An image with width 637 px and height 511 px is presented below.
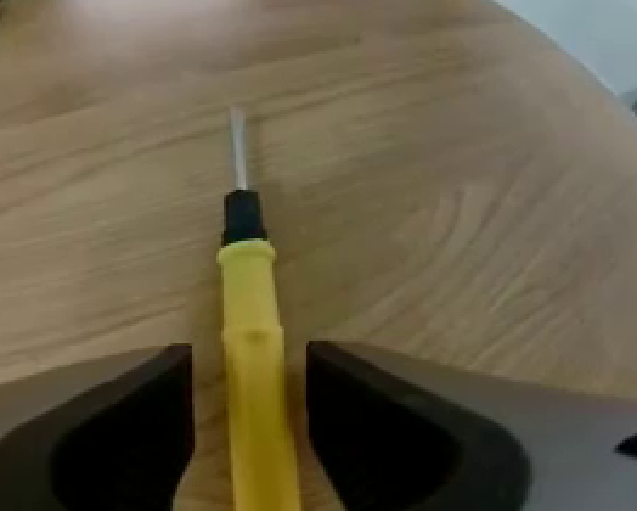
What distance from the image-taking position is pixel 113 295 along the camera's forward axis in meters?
0.116

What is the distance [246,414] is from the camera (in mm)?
98

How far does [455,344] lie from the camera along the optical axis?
14.0 cm

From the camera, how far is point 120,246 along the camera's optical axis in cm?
12.3

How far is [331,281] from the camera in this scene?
13.9 cm

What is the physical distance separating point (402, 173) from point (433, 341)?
0.077m

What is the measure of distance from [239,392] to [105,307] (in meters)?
0.055

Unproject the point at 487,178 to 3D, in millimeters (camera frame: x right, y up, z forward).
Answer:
(88, 36, 183)

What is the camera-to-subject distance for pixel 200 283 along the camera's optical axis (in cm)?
12.6

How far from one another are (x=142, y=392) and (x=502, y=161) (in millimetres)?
198

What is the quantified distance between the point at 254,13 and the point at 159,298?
197 mm

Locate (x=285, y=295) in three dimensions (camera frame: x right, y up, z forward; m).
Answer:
(-0.011, -0.014, 0.132)

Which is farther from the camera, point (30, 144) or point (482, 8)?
point (482, 8)

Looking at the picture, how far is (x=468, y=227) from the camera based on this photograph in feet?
0.545

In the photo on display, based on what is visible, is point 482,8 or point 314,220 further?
point 482,8

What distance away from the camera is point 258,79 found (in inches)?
7.04

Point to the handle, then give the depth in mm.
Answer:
(258, 400), 100 mm

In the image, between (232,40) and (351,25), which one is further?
(351,25)
